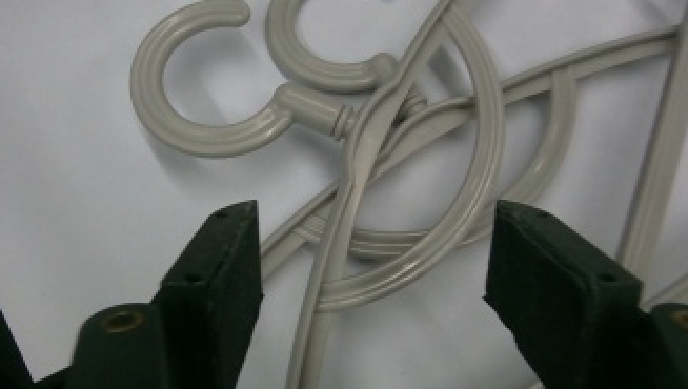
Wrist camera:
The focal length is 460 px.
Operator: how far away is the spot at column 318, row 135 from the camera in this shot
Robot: The spot at column 318, row 135 has a depth from the camera of 18.0 centimeters.
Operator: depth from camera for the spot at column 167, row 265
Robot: The spot at column 167, row 265 has a depth from the camera of 16.5 centimeters.
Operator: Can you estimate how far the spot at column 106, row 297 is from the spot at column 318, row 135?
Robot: In the real scene, the spot at column 318, row 135 and the spot at column 106, row 297 are separated by 9.8 centimeters, point to point.
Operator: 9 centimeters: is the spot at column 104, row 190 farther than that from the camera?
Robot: yes
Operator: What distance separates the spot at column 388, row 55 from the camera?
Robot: The camera sees the spot at column 388, row 55 at a depth of 17.9 centimeters.
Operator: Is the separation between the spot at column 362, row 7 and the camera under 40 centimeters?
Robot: yes
